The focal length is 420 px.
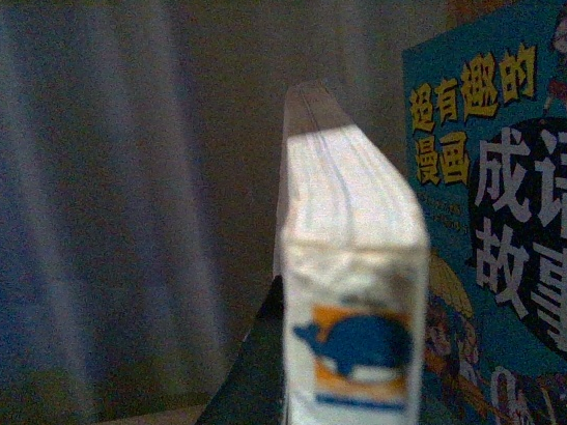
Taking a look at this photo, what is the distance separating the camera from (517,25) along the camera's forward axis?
0.162m

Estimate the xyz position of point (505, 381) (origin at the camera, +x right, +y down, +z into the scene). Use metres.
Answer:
(0.107, 0.081, 0.203)

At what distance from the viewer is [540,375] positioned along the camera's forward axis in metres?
0.177

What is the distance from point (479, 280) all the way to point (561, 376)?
5.8 centimetres

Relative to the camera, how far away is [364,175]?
7.6 centimetres

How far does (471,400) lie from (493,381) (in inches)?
1.30

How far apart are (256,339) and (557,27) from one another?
14.8 cm

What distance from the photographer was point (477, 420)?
23.5 cm

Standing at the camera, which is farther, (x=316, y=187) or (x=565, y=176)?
(x=565, y=176)

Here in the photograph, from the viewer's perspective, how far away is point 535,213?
0.167 metres

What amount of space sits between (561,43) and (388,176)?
0.373 feet

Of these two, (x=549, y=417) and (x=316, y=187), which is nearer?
(x=316, y=187)

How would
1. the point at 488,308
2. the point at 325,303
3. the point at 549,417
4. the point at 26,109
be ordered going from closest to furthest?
the point at 325,303 → the point at 549,417 → the point at 488,308 → the point at 26,109

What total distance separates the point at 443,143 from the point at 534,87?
0.073 meters

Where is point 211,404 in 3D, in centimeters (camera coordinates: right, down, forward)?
(-1.1, 2.9, 6.2)

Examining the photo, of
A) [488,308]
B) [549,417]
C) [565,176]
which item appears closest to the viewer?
[565,176]

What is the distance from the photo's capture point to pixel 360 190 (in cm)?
7.2

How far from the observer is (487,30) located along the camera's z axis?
7.09 inches

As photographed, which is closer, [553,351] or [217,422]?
[217,422]

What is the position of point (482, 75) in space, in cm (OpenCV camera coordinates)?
(9.0, -6.2, 18.8)

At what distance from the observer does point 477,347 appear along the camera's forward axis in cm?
22.5

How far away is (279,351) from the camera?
0.234 ft

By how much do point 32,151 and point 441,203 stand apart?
0.403 meters
